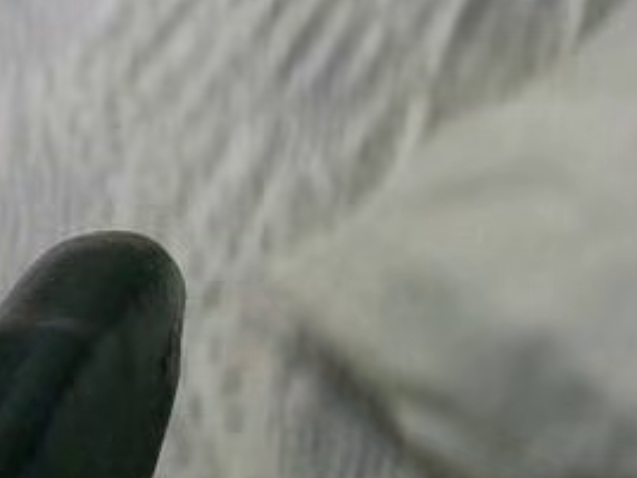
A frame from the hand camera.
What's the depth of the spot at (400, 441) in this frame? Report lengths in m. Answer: That's 0.428 m.
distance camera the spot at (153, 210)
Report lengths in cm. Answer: Looks like 47.3 cm.
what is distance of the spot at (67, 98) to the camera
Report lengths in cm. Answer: Looks like 50.2 cm.
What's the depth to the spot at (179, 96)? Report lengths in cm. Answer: 51.7 cm, roughly.
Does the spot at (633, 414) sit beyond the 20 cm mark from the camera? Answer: Yep.
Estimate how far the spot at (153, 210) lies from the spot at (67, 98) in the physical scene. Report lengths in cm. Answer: Close to 7.9 cm.
